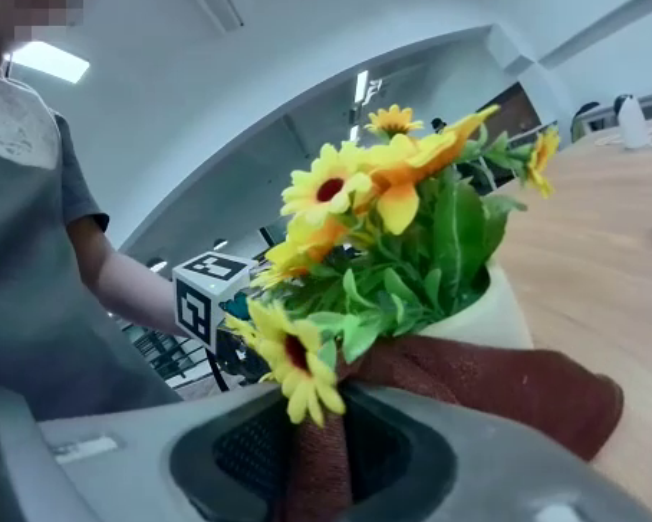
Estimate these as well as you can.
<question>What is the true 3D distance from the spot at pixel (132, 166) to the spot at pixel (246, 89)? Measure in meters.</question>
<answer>1.65 meters.</answer>
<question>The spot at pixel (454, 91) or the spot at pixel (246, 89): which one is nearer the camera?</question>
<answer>The spot at pixel (246, 89).</answer>
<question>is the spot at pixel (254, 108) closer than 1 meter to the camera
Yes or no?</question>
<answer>No.</answer>
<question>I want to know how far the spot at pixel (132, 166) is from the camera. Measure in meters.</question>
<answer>1.99 meters.</answer>
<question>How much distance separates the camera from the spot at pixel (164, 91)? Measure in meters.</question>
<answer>1.79 meters.</answer>
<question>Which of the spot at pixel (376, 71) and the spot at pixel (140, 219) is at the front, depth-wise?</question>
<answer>The spot at pixel (140, 219).</answer>
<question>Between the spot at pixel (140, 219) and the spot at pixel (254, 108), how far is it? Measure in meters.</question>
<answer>1.87 meters.</answer>
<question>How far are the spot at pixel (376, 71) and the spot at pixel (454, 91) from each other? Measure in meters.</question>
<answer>1.50 meters.</answer>
